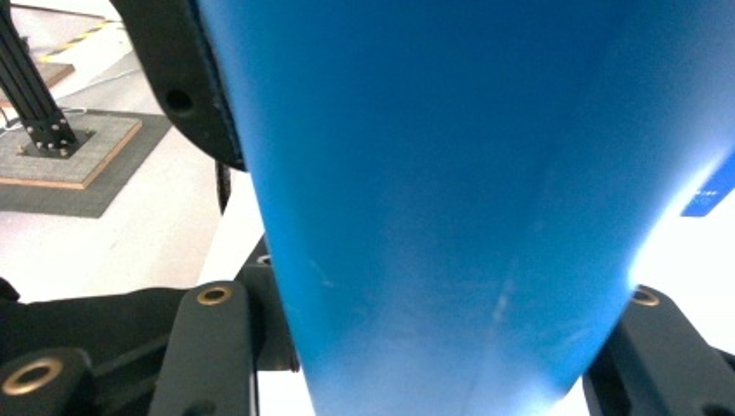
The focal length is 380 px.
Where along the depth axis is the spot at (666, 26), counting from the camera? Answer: approx. 31 mm
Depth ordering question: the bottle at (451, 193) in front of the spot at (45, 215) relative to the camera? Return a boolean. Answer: true
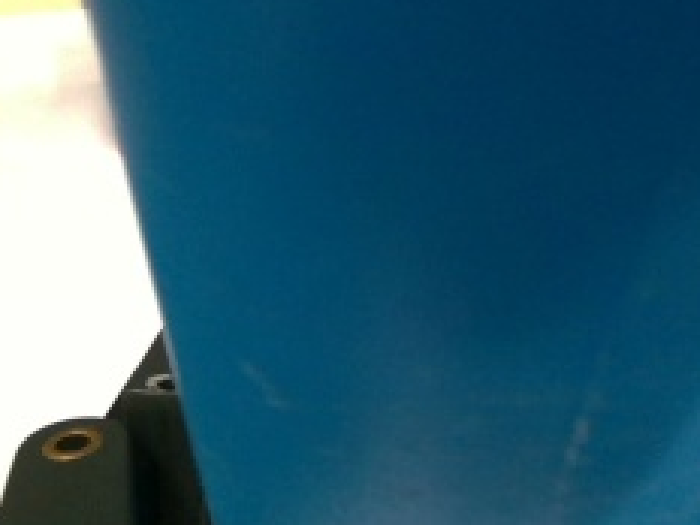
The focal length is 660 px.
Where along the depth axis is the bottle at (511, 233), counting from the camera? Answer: approx. 40 mm
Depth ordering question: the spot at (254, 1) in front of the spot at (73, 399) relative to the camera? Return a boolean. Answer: true
